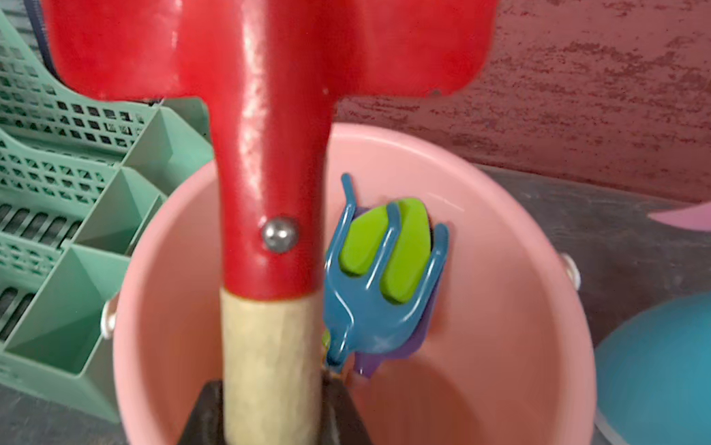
Which one's further back, pixel (2, 275) or pixel (555, 222)?
a: pixel (2, 275)
b: pixel (555, 222)
b
Which one's further back, pixel (200, 364) or pixel (621, 395)?
a: pixel (621, 395)
b: pixel (200, 364)
a
Which one's further back, pixel (94, 164) or pixel (80, 85)?
a: pixel (80, 85)
b: pixel (94, 164)
b
How far from the camera would you say pixel (637, 331) is?
a: 24.7 centimeters
b: 12.0 centimeters
c: 35.5 centimeters
d: 17.2 centimeters
c
Work out how far pixel (637, 331) is from pixel (80, 85).
a: 65.2 centimeters
b: 21.5 centimeters
c: 37.5 centimeters
d: 113.5 centimeters
c
